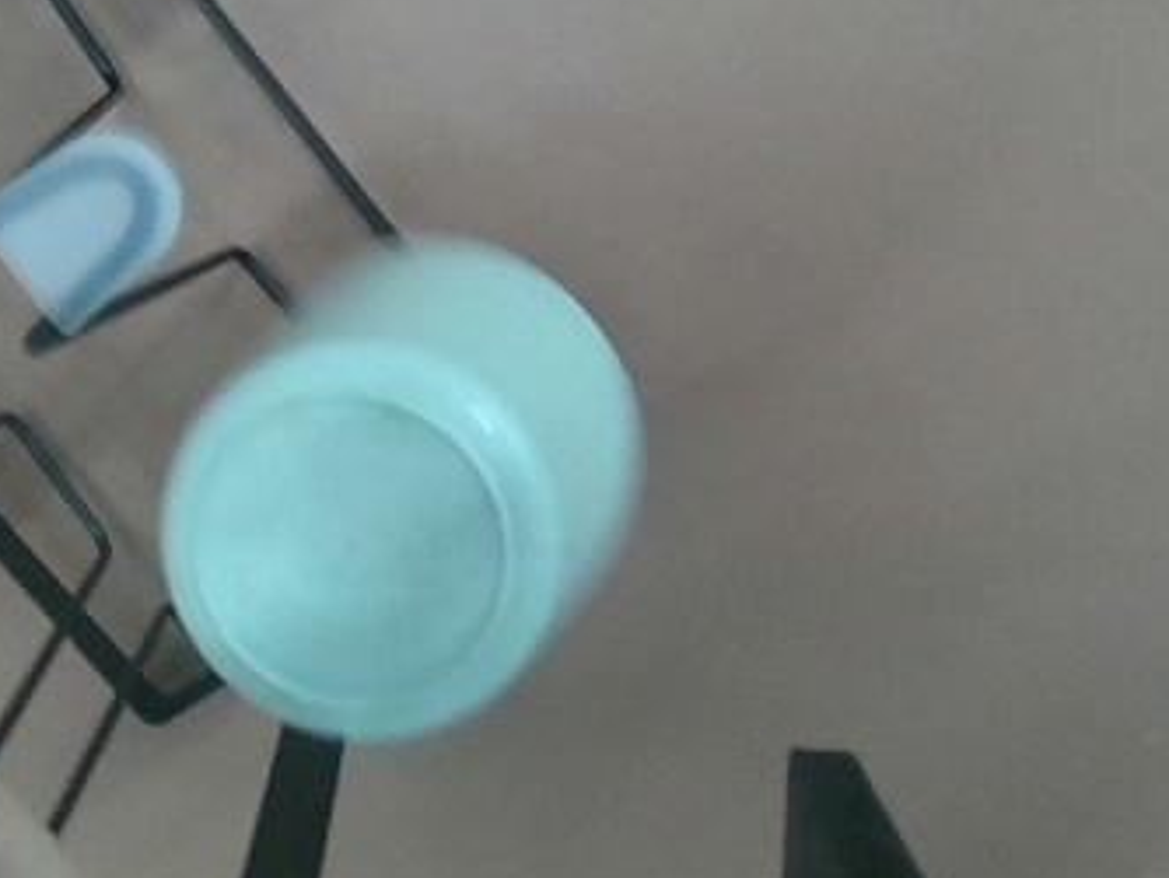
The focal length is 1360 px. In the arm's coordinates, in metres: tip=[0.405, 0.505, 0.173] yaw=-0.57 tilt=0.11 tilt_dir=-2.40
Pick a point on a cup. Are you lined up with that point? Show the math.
Cup: pixel (400, 533)
Where the gripper would land: (420, 627)
Gap right in the picture ≈ -0.003 m
Gap up in the picture ≈ 0.014 m
Picture right, in the arm's axes = (cos(yaw), sin(yaw)) = (cos(-0.57), sin(-0.57)) = (0.842, -0.540)
Picture up, in the arm's axes = (-sin(yaw), cos(yaw)) = (0.540, 0.842)
Move = gap right × picture right + gap up × picture up = -0.003 × (0.842, -0.540) + 0.014 × (0.540, 0.842) = (0.005, 0.013) m
New position = tip + move = (0.405, 0.505) + (0.005, 0.013) = (0.410, 0.518) m
Length of the move = √(0.005² + 0.013²) = 0.014 m
Lined up (within 0.02 m)? 0.014 < 0.02, so yes
